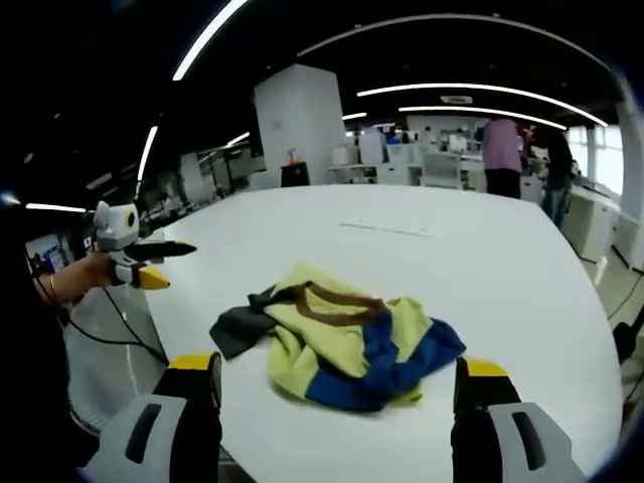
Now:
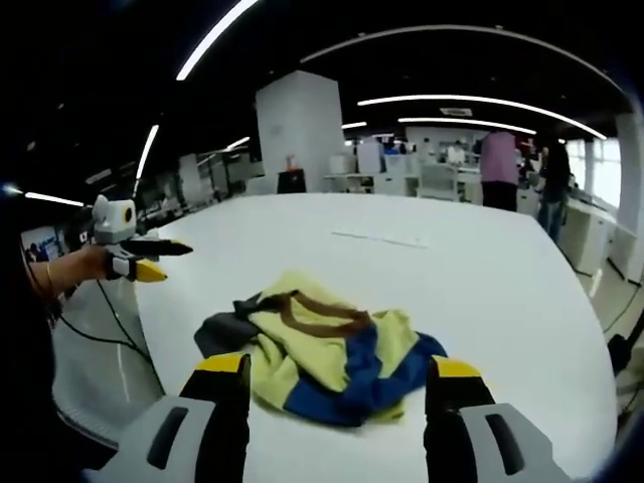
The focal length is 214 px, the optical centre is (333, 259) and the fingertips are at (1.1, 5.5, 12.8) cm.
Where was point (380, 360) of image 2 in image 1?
[396, 345]
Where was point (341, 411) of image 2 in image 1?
[362, 396]
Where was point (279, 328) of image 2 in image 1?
[296, 319]
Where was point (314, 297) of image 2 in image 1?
[328, 287]
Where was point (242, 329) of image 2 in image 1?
[257, 322]
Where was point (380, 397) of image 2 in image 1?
[399, 381]
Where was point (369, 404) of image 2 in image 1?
[389, 388]
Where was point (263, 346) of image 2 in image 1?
[281, 338]
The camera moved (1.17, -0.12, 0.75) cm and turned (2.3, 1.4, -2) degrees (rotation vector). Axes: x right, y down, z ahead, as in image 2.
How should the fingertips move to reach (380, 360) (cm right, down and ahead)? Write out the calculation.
In image 1: (396, 345)
Lens distortion: small
Corrected for the turn = (396, 345) rotated by (-2.3, -1.4, 2) degrees = (388, 357)
Disparity in x = 388 − 380 = 8 px, too small to triangulate
Depth ≈ 21.6 cm
Right of the camera ≈ 5.2 cm
Down from the camera ≈ 11.2 cm
From the fingertips = (right, down, depth) − fingertips = (5.2, 11.2, 21.6) − (1.1, 5.5, 12.8) = (4.1, 5.7, 8.8) cm
Between the fingers? no
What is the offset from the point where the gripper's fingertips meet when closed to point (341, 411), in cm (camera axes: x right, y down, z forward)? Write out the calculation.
In image 1: (362, 396)
Lens distortion: too large to triangulate
Depth ≈ 17.0 cm
Right of the camera ≈ 0.8 cm
Down from the camera ≈ 14.7 cm
From the fingertips = (right, down, depth) − fingertips = (0.8, 14.7, 17.0) − (1.1, 5.5, 12.8) = (-0.3, 9.2, 4.2) cm
Between the fingers? no
